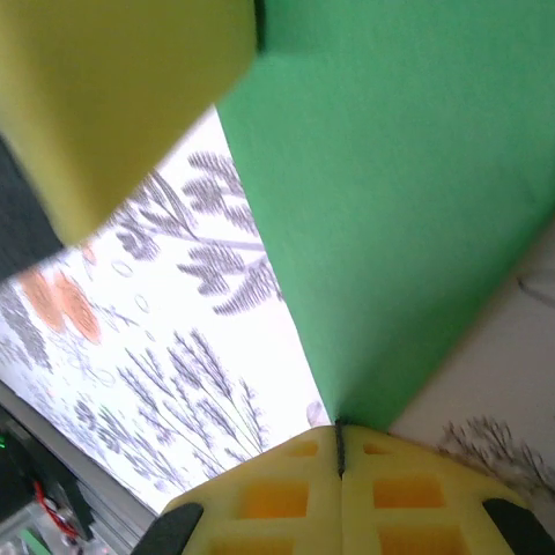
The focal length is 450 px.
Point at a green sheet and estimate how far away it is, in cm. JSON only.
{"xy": [408, 138], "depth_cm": 5.7}
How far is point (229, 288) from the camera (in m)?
0.099
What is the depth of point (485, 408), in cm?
6.8
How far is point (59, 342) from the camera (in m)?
0.205
